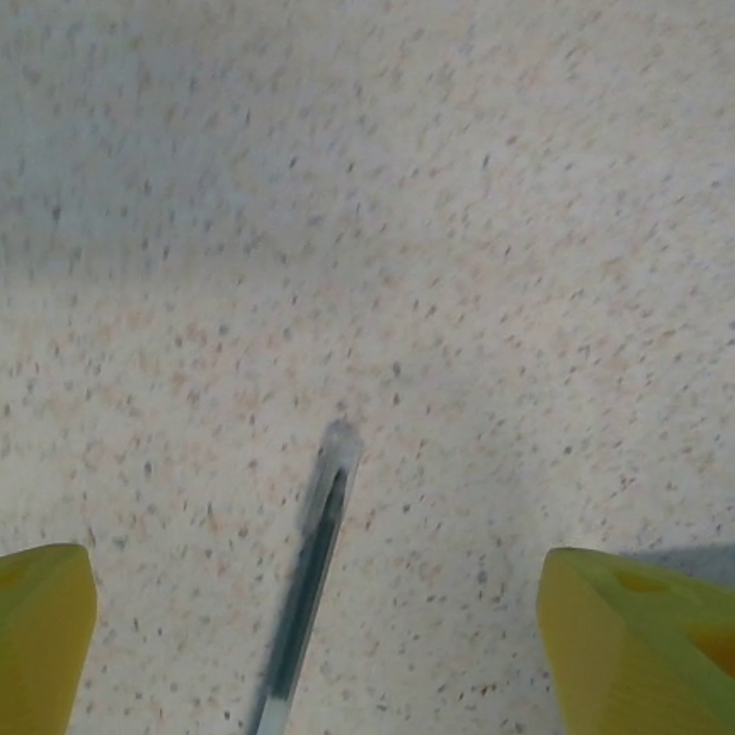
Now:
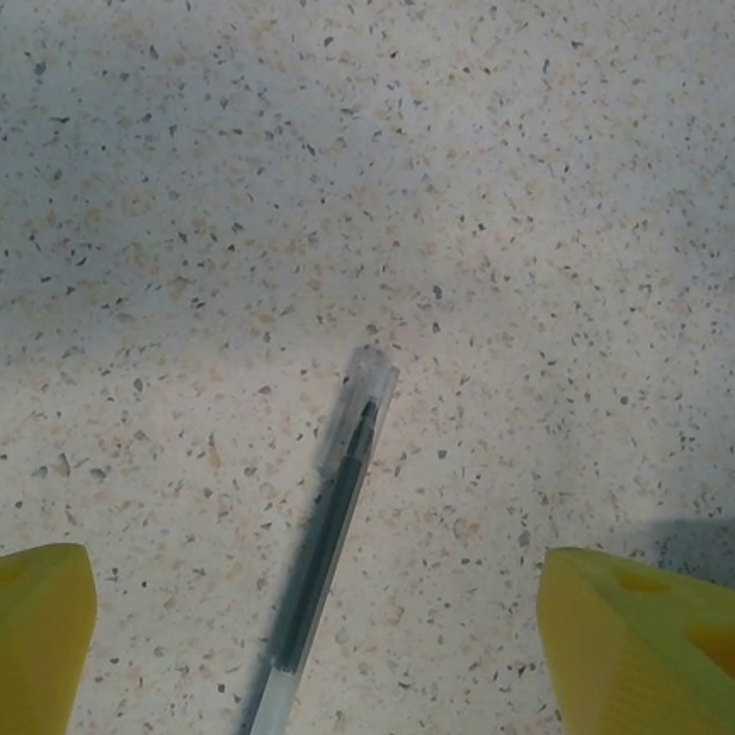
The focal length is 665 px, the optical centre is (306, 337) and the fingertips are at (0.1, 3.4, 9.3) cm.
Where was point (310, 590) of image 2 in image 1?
[297, 629]
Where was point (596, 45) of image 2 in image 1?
[531, 137]
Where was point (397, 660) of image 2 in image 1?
[374, 686]
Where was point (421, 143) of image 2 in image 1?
[377, 242]
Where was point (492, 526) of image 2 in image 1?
[453, 567]
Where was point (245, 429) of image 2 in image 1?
[238, 498]
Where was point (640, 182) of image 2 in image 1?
[575, 256]
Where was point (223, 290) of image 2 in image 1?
[214, 383]
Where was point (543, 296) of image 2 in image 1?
[491, 365]
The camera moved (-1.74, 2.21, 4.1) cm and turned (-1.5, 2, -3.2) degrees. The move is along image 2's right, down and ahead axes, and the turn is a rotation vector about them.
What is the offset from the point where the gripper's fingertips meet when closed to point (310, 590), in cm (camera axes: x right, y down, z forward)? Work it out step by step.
Match in image 1: (297, 629)
Lens distortion: small
Without the rotation = (297, 629) rotated by (1.5, -2, 3.2) degrees = (258, 607)
Shift in x = 258 - 310 = -52 px
Pixels from centre = 258 - 306 = -48 px
Depth = (focal length * move right - pixels from centre * move ahead) / shift = (665 * (-1.74) - (-48) * 4.1) / (-52) = (-1157.1 - (-196.8)) / (-52) = -960.3 / (-52) = 18.5 cm
Right of the camera = (x - centre x) * depth / focal length = (310 - 306) * 18.5 / 665 = 0.1 cm
Down from the camera = (y - centre y) * depth / focal length = (590 - 337) * 18.5 / 665 = 7.0 cm
Offset = (right, down, depth) - fingertips = (0.1, 7.0, 18.5) - (0.1, 3.4, 9.3) = (0.0, 3.6, 9.2) cm
Between the fingers? no
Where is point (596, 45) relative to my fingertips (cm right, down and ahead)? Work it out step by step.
Match in image 1: (531, 137)
Lens distortion: small
Without the rotation = (531, 137) rotated by (1.5, -2, 3.2) degrees = (518, 133)
Shift in y = 133 - 45 = 88 px
Pixels from centre = 133 - 337 = -204 px
Depth = (focal length * move down - pixels from centre * move ahead) / shift = (665 * 2.21 - (-204) * 4.1) / 88 = (1469.65 - (-836.4)) / 88 = 2306.05 / 88 = 26.2 cm
Right of the camera: about 11.6 cm
Down from the camera: about -11.7 cm
Offset = (right, down, depth) - fingertips = (11.6, -11.7, 26.2) - (0.1, 3.4, 9.3) = (11.5, -15.1, 16.9) cm
Between the fingers? no
